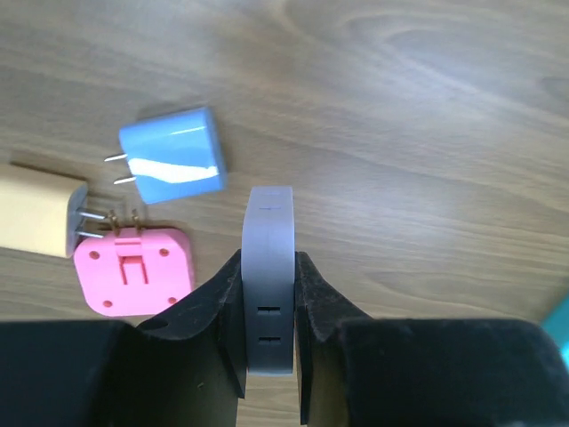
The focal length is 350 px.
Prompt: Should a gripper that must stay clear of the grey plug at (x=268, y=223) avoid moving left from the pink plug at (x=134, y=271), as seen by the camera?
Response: No

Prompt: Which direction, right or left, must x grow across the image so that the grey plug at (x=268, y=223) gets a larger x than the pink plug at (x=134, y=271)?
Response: Right

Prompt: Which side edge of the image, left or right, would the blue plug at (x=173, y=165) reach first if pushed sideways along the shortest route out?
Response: Left

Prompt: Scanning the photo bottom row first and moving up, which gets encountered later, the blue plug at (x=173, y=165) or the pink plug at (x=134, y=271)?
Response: The blue plug

